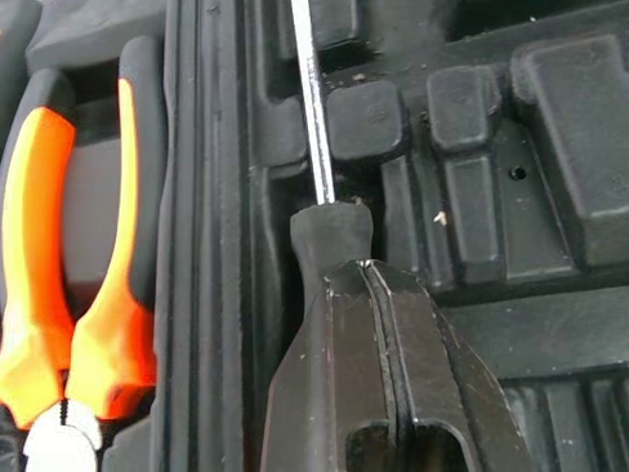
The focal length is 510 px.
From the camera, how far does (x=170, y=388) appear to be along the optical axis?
0.103 metres

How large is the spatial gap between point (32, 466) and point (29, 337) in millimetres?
29

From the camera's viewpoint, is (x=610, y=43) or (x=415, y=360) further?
(x=610, y=43)

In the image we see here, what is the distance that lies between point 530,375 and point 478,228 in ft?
0.103

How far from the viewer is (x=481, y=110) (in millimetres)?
107

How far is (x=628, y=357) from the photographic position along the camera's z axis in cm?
9.6

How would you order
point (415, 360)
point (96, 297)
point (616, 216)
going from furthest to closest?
point (96, 297), point (616, 216), point (415, 360)

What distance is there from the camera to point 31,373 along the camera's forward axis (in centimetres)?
11.6

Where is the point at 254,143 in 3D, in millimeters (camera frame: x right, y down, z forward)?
(-14, -22, 122)

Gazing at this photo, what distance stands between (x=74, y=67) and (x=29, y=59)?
0.63 inches

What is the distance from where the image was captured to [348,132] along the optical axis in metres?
0.116

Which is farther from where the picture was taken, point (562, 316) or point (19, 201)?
point (19, 201)

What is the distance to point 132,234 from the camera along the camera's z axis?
120 millimetres

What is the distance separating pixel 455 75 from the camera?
111 millimetres

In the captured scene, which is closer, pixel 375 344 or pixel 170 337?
pixel 375 344

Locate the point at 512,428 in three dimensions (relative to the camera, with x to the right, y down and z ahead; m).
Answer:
(0.024, 0.023, 0.060)

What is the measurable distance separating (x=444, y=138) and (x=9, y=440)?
0.402 feet

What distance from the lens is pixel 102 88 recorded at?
15.6cm

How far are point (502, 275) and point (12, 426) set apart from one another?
0.119 meters

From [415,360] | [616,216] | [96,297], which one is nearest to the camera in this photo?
[415,360]

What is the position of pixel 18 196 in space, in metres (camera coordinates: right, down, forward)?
(-0.078, -0.010, 0.135)

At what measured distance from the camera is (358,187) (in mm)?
116

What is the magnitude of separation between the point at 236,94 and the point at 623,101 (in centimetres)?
8.3
